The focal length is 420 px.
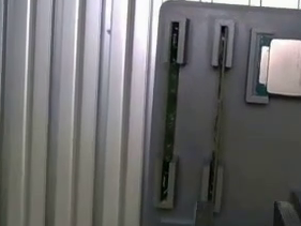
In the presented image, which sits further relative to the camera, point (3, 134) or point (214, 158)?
point (3, 134)

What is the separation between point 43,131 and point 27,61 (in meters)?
0.058

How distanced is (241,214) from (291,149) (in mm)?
66

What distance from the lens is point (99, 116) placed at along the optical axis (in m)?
0.356

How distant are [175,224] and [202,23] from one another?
0.161 metres

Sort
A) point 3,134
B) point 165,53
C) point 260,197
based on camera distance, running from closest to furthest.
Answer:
point 165,53 < point 260,197 < point 3,134

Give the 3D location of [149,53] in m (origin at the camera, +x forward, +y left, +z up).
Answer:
(0.345, 0.000, 0.049)

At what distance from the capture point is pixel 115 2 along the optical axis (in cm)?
34.4

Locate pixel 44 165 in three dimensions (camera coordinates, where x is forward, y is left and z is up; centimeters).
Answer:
(36.5, 8.6, -4.3)

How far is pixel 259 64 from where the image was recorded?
31.2cm

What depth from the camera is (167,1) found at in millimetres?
332

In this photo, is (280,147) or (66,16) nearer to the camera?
(280,147)

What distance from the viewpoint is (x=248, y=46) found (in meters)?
0.321

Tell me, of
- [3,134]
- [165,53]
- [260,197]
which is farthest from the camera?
[3,134]

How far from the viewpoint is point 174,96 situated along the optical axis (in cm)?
33.2

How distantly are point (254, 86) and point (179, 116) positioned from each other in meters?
0.064

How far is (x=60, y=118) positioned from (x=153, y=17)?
0.112 meters

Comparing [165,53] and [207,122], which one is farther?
[207,122]

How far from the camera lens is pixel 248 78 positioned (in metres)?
0.314

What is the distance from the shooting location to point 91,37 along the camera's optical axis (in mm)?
350

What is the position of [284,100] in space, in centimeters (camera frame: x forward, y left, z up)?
(32.2, -10.5, 1.0)

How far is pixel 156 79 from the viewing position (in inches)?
13.34

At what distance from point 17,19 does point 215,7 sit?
0.528ft
